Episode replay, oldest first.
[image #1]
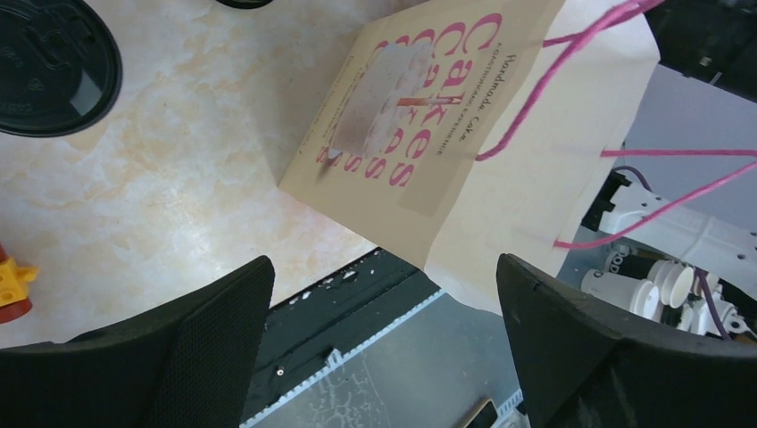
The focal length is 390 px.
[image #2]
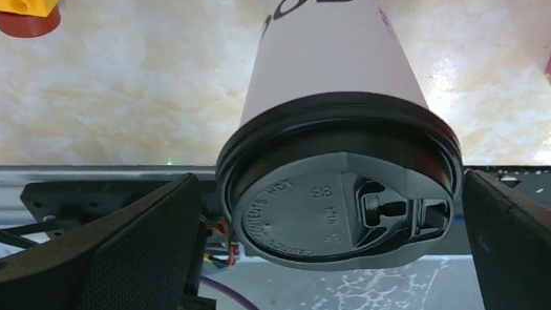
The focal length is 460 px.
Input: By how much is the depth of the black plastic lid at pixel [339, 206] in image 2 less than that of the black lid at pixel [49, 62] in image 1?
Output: 5.5cm
